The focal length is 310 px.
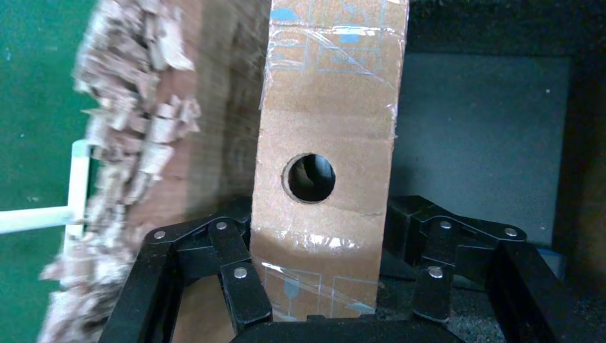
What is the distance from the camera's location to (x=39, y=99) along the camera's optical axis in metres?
0.335

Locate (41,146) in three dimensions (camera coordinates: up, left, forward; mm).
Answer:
(32, 290, 340)

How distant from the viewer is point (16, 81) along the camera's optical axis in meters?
0.338

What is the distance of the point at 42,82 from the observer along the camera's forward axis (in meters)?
0.332

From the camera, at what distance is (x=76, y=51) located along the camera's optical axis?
32.0 centimetres

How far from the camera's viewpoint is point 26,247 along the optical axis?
0.357 m

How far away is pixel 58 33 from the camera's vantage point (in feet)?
1.057

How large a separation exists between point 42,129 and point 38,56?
3.05 inches

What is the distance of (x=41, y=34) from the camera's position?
32.7cm

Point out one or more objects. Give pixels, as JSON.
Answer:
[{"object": "cardboard box", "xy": [324, 157]}]

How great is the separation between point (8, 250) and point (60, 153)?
143 mm

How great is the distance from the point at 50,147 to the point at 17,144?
0.043 meters

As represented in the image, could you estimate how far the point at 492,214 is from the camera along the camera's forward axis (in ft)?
0.856

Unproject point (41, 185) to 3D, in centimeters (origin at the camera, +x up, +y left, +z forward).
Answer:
(-1.1, 29.4, 34.5)

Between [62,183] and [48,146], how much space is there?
4.3 centimetres
